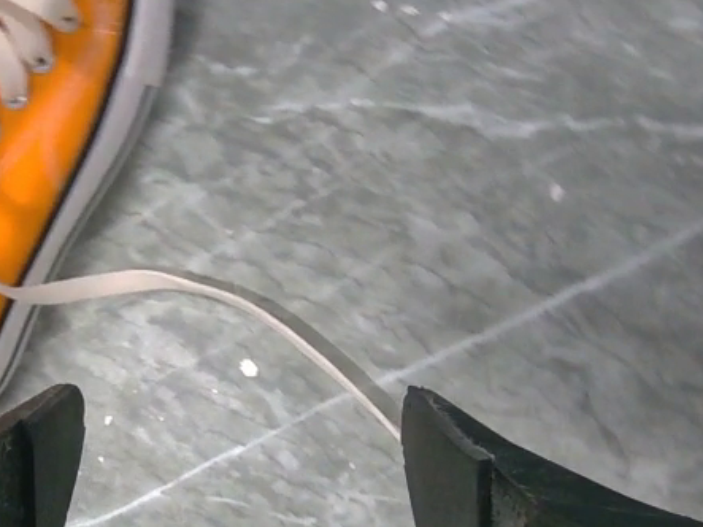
On which side, left or right, of the fingers is the shoe at (x=43, y=51)?
Left, no doubt.
